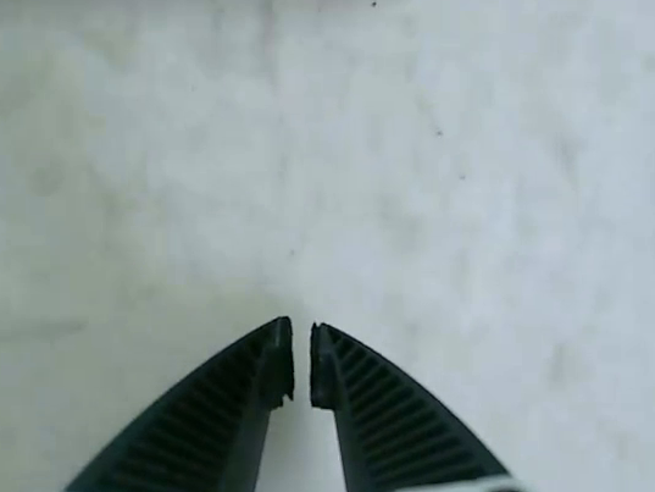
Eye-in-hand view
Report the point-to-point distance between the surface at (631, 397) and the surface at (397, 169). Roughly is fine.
3 in
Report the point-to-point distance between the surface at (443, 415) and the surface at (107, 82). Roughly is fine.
5 in
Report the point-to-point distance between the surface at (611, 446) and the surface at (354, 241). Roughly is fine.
3 in
